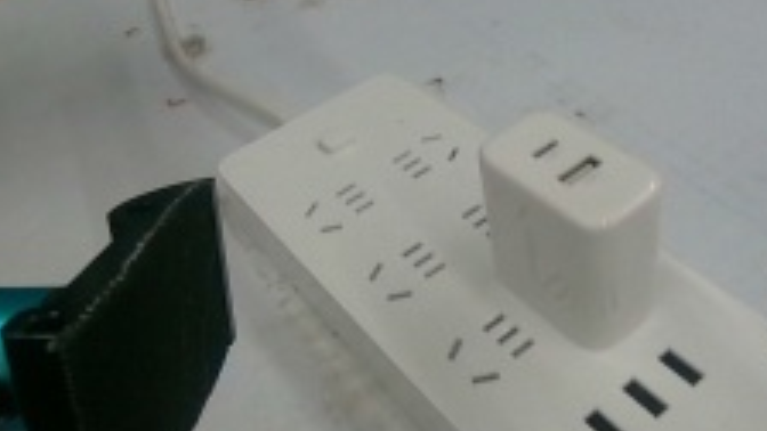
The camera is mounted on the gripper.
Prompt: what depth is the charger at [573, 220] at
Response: 17.9 centimetres

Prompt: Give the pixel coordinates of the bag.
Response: not in the image

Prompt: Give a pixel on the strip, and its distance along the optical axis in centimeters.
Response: [422, 350], 21.7 centimetres

